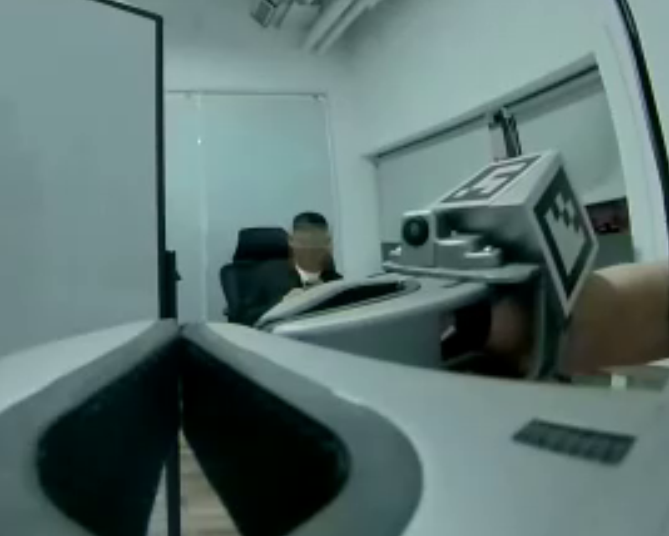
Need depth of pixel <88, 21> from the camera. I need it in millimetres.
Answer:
528 mm.
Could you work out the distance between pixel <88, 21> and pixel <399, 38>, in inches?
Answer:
114.2 in.
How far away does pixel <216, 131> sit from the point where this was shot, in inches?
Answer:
112.2 in.
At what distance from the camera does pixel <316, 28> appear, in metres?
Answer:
3.015 m.
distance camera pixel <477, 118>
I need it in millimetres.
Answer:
2522 mm.
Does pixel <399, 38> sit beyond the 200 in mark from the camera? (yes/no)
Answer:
No.
